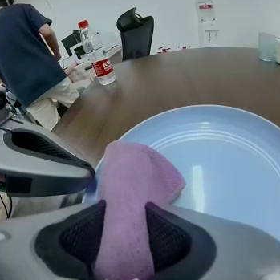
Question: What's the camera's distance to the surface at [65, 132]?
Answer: 27 centimetres.

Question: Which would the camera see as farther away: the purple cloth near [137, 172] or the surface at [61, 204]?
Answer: The surface at [61, 204].

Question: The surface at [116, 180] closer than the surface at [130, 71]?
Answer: Yes.

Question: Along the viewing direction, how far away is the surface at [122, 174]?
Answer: 11 centimetres.

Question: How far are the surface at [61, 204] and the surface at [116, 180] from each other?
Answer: 12 centimetres.

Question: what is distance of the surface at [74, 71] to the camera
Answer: 145 centimetres.

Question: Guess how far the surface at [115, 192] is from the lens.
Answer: 10 centimetres.

